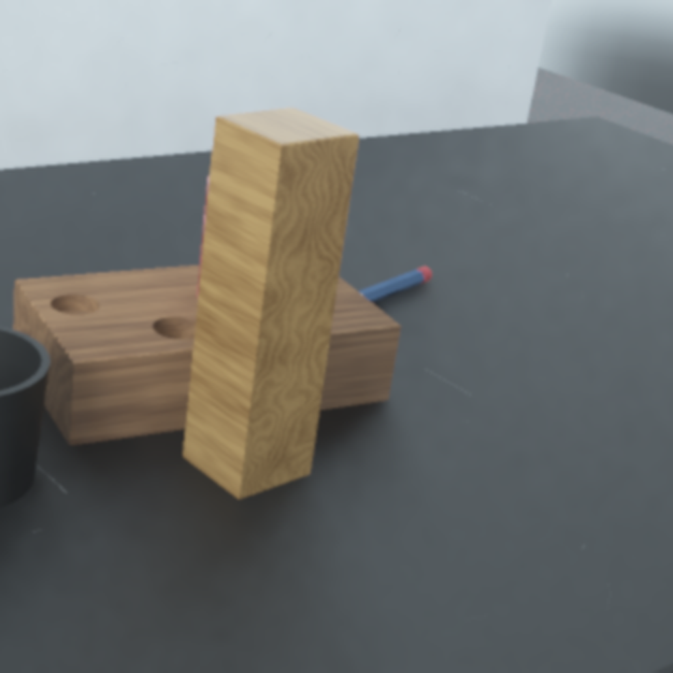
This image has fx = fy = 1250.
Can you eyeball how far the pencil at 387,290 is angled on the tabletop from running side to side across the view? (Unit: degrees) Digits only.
52
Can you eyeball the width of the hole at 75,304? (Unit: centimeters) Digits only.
2.5
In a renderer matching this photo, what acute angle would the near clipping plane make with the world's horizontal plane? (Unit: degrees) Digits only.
65
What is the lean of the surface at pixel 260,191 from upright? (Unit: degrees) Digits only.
0
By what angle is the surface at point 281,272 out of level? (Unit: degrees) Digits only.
90
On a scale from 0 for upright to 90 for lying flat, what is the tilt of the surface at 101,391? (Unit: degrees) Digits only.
0
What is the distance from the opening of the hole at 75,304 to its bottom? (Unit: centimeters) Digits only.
0.9
